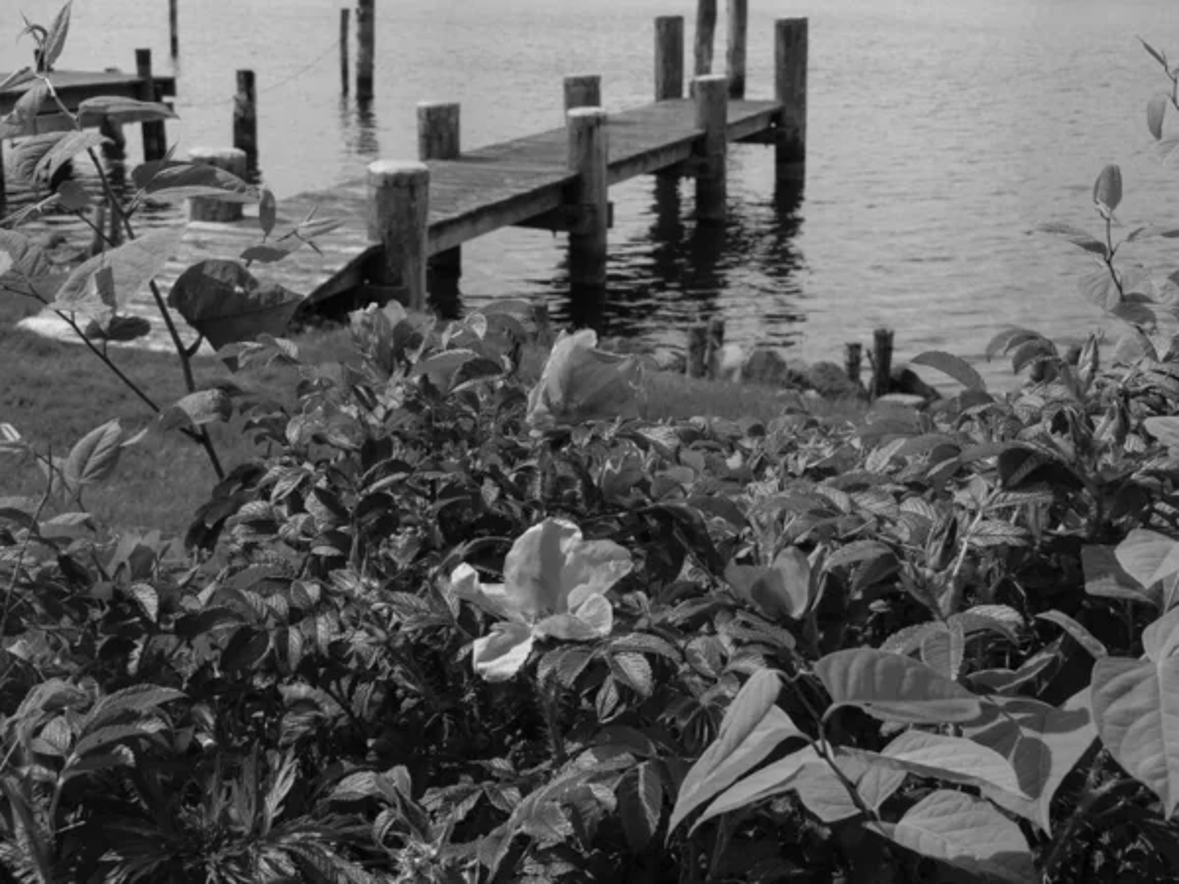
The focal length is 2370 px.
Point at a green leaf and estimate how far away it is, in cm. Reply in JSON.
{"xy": [895, 688], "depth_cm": 113.3}
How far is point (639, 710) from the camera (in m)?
1.416
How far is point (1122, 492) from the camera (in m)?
1.487
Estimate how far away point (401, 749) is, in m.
1.541
